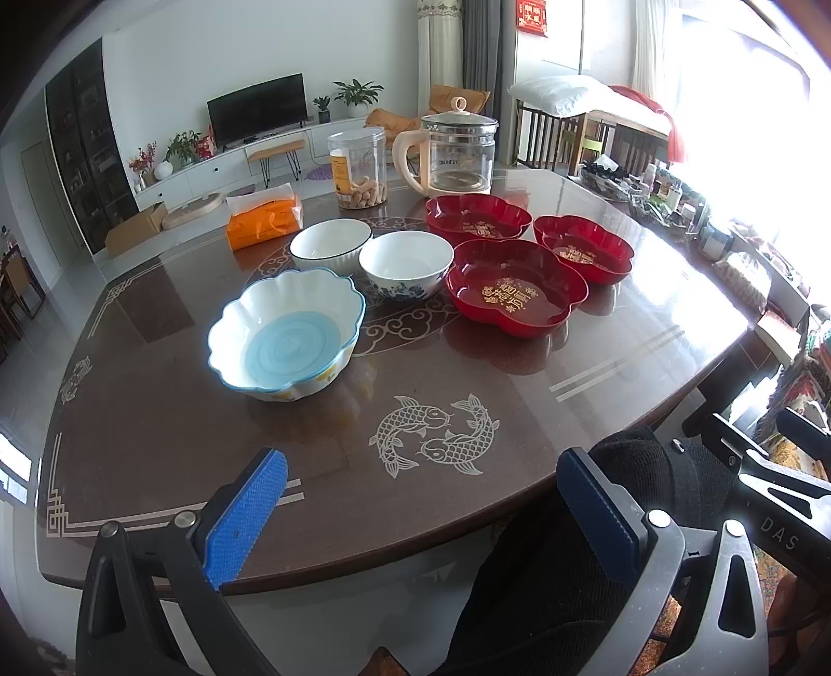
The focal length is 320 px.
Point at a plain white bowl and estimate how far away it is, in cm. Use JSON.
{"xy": [405, 263], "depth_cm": 40.7}
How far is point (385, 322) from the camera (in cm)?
37.5
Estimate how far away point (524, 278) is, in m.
0.42
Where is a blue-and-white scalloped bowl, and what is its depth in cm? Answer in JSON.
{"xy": [278, 343], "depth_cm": 34.2}
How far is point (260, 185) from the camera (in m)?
2.20
